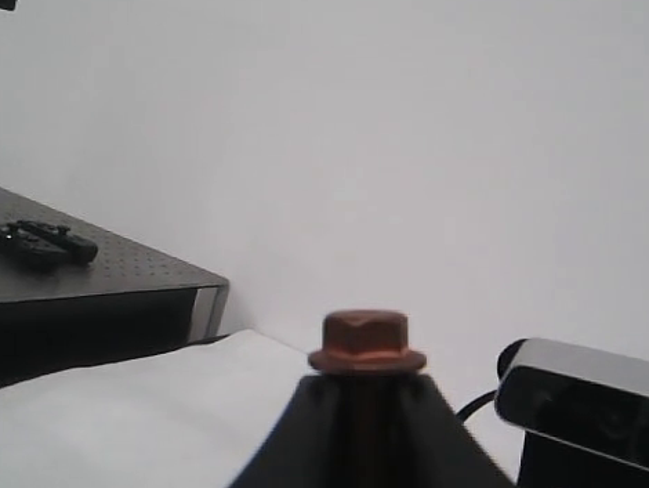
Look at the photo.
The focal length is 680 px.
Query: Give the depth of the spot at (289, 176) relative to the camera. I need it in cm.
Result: Somewhere near 87 cm.
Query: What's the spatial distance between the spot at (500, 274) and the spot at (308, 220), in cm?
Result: I get 25 cm.
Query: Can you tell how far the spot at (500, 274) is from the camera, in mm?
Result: It's about 746 mm away.
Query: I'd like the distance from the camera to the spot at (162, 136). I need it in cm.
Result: 96 cm, roughly.
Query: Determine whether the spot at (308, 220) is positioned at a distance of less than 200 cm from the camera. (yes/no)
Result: Yes.
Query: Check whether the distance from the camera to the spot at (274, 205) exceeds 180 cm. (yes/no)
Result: No.
